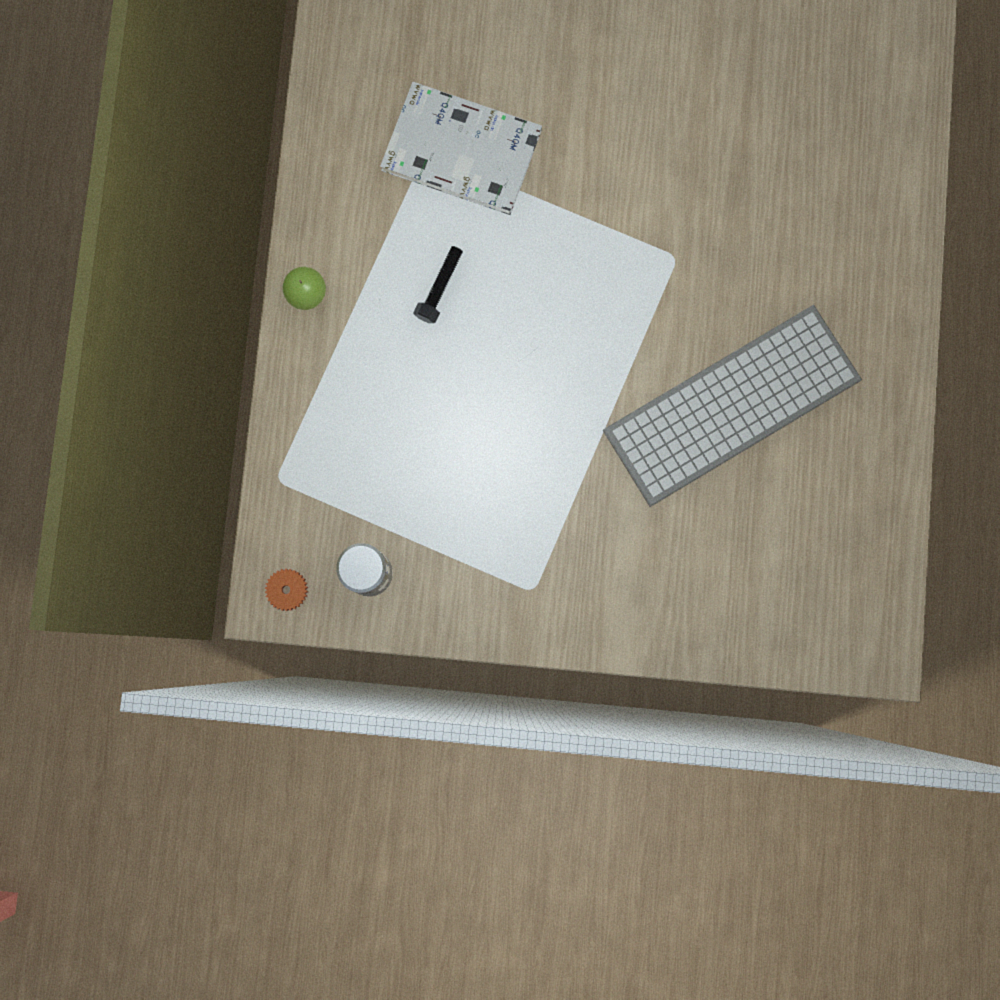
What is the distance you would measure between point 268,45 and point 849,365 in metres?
1.429

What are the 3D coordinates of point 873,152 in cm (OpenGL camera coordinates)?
(55.3, 51.5, -193.0)

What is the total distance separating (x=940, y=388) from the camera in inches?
105.02

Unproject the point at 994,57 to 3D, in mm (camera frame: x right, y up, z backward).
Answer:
(1045, 935, -2752)

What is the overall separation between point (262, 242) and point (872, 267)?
132.4 cm

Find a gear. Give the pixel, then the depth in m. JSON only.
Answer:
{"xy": [294, 593], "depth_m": 1.839}

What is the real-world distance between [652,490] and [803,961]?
1197 mm

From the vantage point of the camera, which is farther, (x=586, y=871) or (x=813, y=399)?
(x=586, y=871)

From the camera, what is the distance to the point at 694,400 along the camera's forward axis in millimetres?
1867

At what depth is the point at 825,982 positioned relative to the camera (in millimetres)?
2528

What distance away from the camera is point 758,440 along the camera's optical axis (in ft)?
6.111

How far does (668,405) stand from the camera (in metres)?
1.866

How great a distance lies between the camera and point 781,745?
62.51 inches

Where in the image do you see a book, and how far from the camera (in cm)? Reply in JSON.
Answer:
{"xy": [461, 148], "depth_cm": 191.1}

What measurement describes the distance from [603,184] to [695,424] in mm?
385

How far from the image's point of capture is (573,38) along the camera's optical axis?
1.952 metres

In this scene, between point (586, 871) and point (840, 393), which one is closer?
point (840, 393)

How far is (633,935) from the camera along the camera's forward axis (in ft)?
8.329
